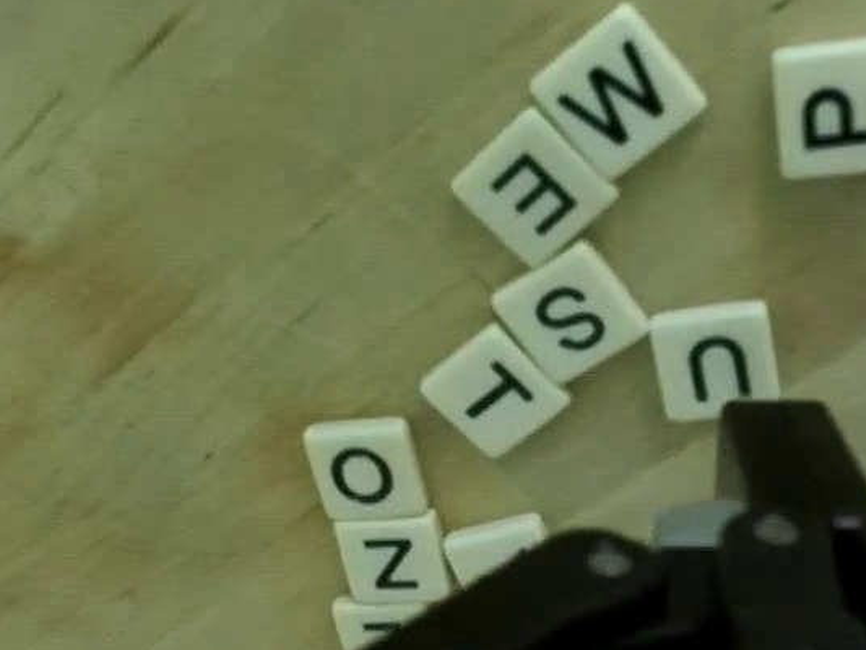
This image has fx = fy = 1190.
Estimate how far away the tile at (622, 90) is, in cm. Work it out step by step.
Real span ~ 1.9 cm
Edges: (566, 137), (670, 51)
Span in pixels = sqrt((670 - 566)**2 + (137 - 51)**2) = 135 px
Depth = focal length * real span / span in pixels = 1190 * 1.9 / 135 = 16.7 cm
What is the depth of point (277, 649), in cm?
23.7
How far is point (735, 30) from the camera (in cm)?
16.8
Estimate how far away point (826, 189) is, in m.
0.177
